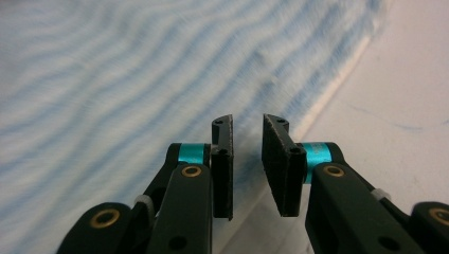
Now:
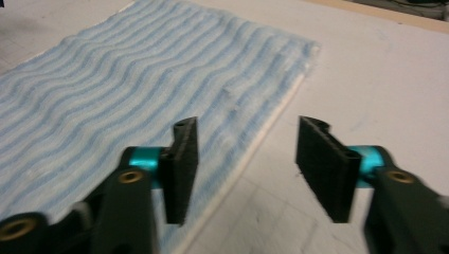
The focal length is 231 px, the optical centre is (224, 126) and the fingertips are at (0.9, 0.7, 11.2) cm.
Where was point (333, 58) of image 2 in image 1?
[415, 14]
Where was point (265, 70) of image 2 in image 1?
[314, 28]
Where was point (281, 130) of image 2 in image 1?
[337, 114]
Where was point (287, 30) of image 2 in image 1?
out of view
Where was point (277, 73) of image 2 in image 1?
[333, 33]
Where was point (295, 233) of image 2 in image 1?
out of view
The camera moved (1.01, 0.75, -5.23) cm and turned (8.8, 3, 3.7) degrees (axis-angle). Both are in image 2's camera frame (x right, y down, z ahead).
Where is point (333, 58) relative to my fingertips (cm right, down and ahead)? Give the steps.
In image 1: (415, 14)
Lens distortion: small
Without the rotation = (415, 14) rotated by (-8.8, -3, -3.7) degrees = (379, 48)
Disparity in x = 379 - 333 = 46 px
Pixels from centre = 379 - 224 = 155 px
Depth = (focal length * move right - pixels from centre * move ahead) / disparity = (231 * 1.01 - 155 * (-5.23)) / 46 = (233.31 - (-810.65)) / 46 = 1043.96 / 46 = 22.7 cm
Right of the camera = (x - centre x) * depth / focal length = (333 - 224) * 22.7 / 231 = 10.7 cm
Down from the camera = (y - centre y) * depth / focal length = (58 - 126) * 22.7 / 231 = -6.7 cm
From the fingertips = (right, down, depth) - fingertips = (10.7, -6.7, 22.7) - (0.9, 0.7, 11.2) = (9.8, -7.4, 11.5) cm
Is that point where the fingertips would close? no
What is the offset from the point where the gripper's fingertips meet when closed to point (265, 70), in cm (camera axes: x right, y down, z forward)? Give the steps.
In image 1: (314, 28)
Lens distortion: small
Without the rotation = (314, 28) rotated by (-8.8, -3, -3.7) degrees = (291, 64)
Disparity in x = 291 - 265 = 26 px
Pixels from centre = 291 - 224 = 67 px
Depth = (focal length * move right - pixels from centre * move ahead) / disparity = (231 * 1.01 - 67 * (-5.23)) / 26 = (233.31 - (-350.41)) / 26 = 583.72 / 26 = 22.5 cm
Right of the camera = (x - centre x) * depth / focal length = (265 - 224) * 22.5 / 231 = 4.0 cm
Down from the camera = (y - centre y) * depth / focal length = (70 - 126) * 22.5 / 231 = -5.5 cm
From the fingertips = (right, down, depth) - fingertips = (4.0, -5.5, 22.5) - (0.9, 0.7, 11.2) = (3.1, -6.2, 11.3) cm
Is that point where the fingertips would close? no
